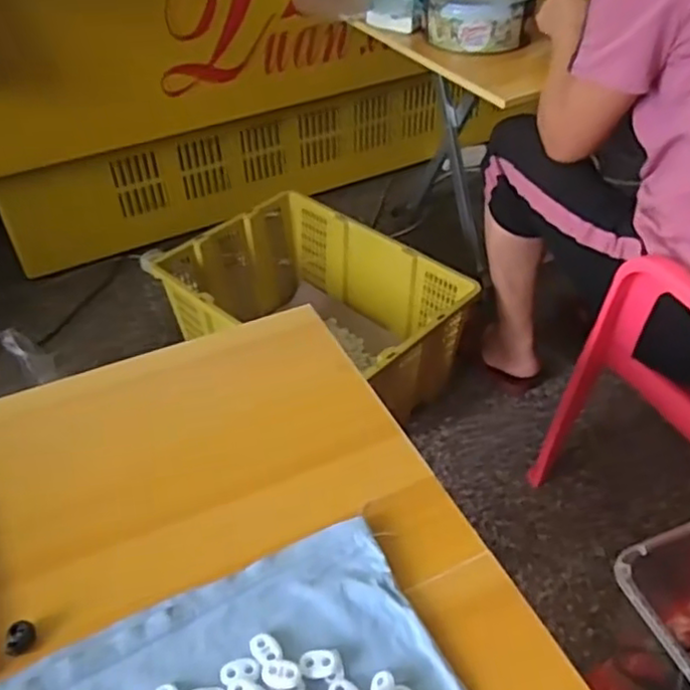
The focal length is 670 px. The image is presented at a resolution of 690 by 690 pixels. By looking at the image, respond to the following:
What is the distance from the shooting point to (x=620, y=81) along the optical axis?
80.1 centimetres

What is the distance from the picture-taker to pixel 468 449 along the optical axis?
124.8cm

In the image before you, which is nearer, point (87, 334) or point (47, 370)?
point (47, 370)

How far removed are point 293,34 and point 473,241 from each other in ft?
1.96

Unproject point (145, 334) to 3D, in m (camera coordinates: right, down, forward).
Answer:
(-0.424, -0.022, 1.429)

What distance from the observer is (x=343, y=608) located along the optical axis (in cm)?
42.2

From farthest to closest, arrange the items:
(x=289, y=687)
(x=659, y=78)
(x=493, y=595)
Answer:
(x=659, y=78) > (x=493, y=595) > (x=289, y=687)

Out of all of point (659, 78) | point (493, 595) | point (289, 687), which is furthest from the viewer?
point (659, 78)

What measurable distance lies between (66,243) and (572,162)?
3.618 ft

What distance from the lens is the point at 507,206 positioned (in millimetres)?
1057

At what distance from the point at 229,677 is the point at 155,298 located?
1207mm

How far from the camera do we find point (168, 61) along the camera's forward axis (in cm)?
142.6

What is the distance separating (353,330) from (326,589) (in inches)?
38.99

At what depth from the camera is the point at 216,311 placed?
1.15 meters

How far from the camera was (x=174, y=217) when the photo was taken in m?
1.62

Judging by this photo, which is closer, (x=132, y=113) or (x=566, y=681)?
(x=566, y=681)

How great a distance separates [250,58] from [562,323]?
86.6cm

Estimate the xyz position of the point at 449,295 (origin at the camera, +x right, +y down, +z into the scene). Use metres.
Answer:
(0.186, -0.089, 1.202)

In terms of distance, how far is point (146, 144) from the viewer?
1.51 m

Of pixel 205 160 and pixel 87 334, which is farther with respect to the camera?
pixel 205 160

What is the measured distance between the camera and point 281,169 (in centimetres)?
170.4

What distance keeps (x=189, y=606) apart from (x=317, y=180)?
1450 millimetres

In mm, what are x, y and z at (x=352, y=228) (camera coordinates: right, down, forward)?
(15, -225, 1305)
